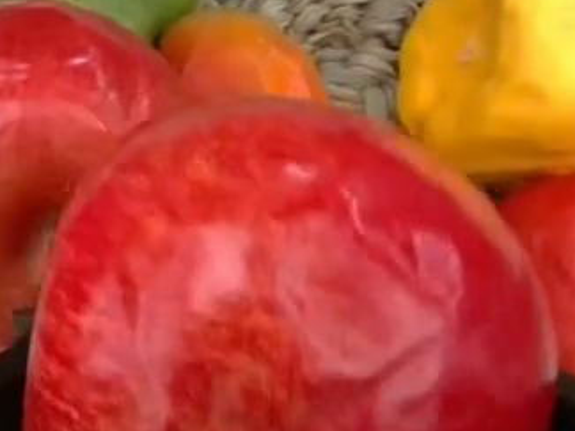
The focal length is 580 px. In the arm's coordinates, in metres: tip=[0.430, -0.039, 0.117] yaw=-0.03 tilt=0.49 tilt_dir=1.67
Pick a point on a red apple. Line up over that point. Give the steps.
Red apple: pixel (290, 344)
Going straight down, the gripper lands at: (264, 356)
Gap right in the picture ≈ 0.002 m
Gap up in the picture ≈ 0.002 m
Picture right, in the arm's axes = (cos(yaw), sin(yaw)) = (cos(-0.03), sin(-0.03)) = (1.000, -0.030)
Picture up, in the arm's axes = (-sin(yaw), cos(yaw)) = (0.030, 1.000)
Move = gap right × picture right + gap up × picture up = 0.002 × (1.000, -0.030) + 0.002 × (0.030, 1.000) = (0.002, 0.002) m
New position = tip + move = (0.430, -0.039) + (0.002, 0.002) = (0.432, -0.037) m
Length of the move = √(0.002² + 0.002²) = 0.003 m
Lined up before the move (within 0.02 m)? 0.003 < 0.02, so yes
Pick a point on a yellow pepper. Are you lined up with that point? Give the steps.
Yellow pepper: pixel (558, 52)
Going straight down, the gripper lands at: (264, 356)
Gap right in the picture ≈ 0.079 m
Gap up in the picture ≈ 0.077 m
Picture right, in the arm's axes = (cos(yaw), sin(yaw)) = (cos(-0.03), sin(-0.03)) = (1.000, -0.030)
Picture up, in the arm's axes = (-sin(yaw), cos(yaw)) = (0.030, 1.000)
Move = gap right × picture right + gap up × picture up = 0.079 × (1.000, -0.030) + 0.077 × (0.030, 1.000) = (0.081, 0.075) m
New position = tip + move = (0.430, -0.039) + (0.081, 0.075) = (0.511, 0.036) m
Length of the move = √(0.081² + 0.075²) = 0.110 m
Lined up (within 0.02 m)? 0.110 ≥ 0.02, so no
